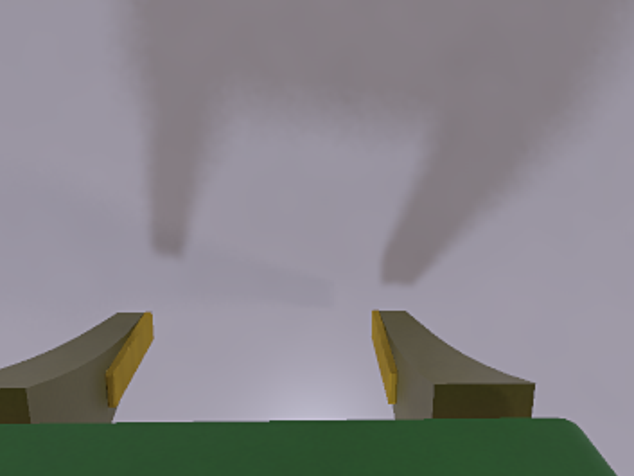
What's the camera's distance to pixel [227, 291]?
a. 481 millimetres
b. 166 millimetres
c. 282 millimetres
d. 97 millimetres
-> b
How much distance lies between pixel [83, 326] and pixel [191, 372], point to point?
a. 33 millimetres
b. 7 millimetres
c. 12 millimetres
d. 20 millimetres
-> a
In this image, is pixel [191, 372] over 310 millimetres away from the camera?
a. Yes
b. No
-> b
